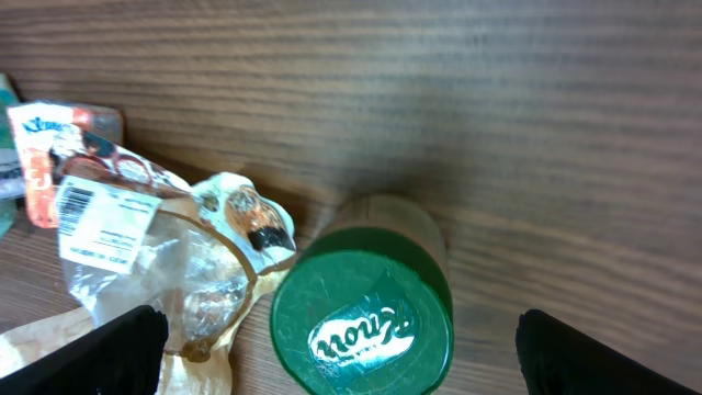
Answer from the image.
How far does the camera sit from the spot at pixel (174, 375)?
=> 191mm from the camera.
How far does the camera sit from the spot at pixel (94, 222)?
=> 172mm from the camera.
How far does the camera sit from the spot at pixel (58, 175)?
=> 180mm from the camera.
